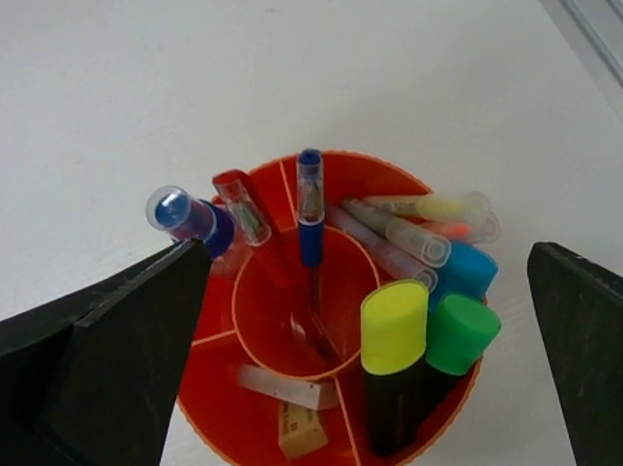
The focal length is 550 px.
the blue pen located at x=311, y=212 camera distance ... 20.9 cm
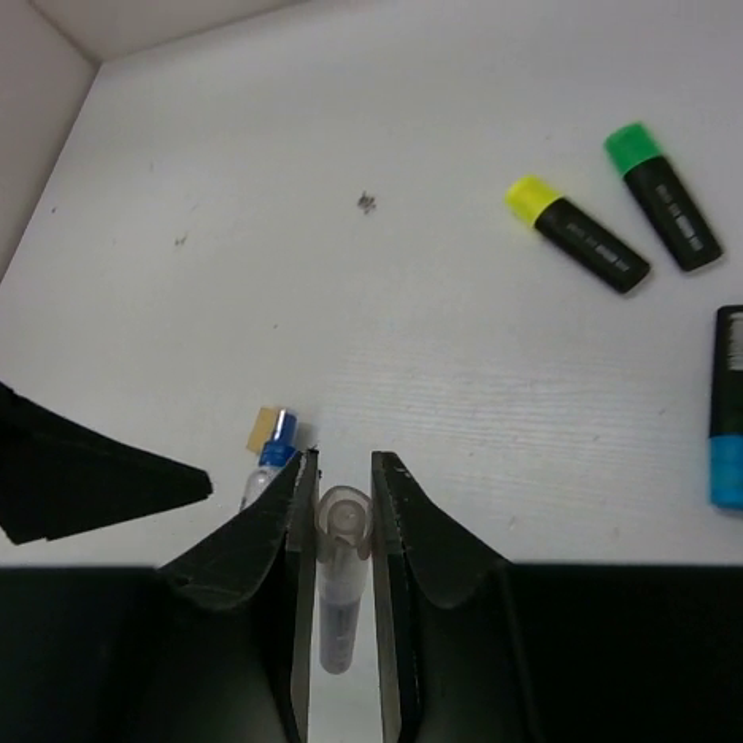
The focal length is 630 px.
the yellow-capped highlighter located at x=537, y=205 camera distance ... 39.3 cm
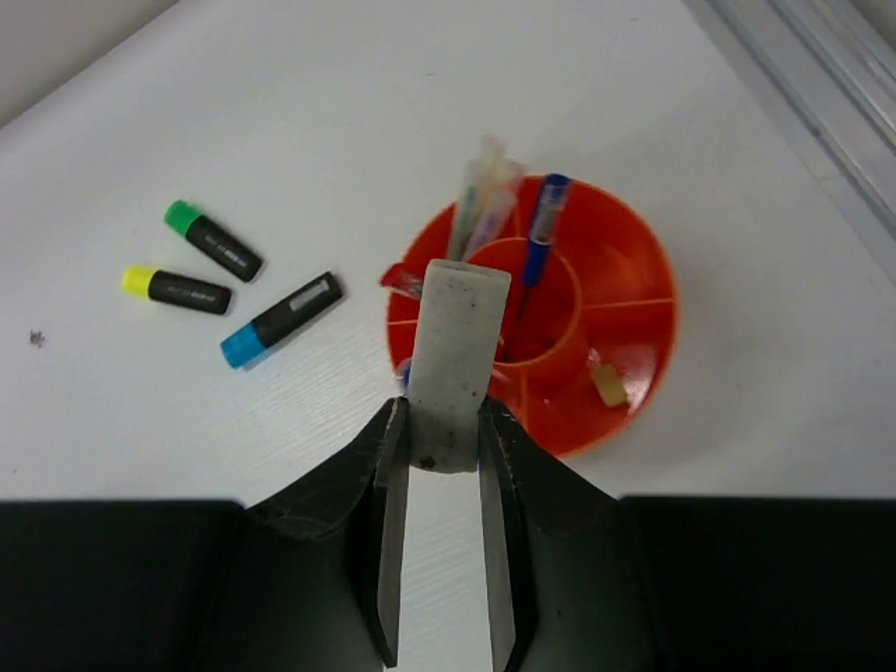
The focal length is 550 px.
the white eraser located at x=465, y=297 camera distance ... 13.8 cm
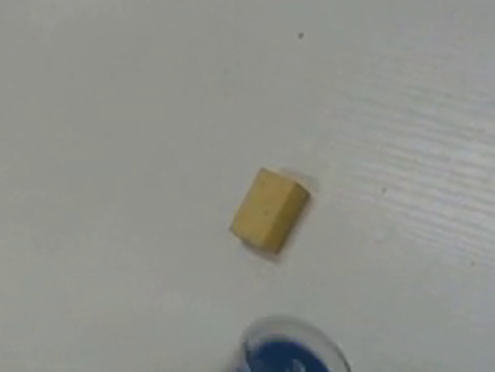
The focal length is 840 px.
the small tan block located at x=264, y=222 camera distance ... 36.4 cm
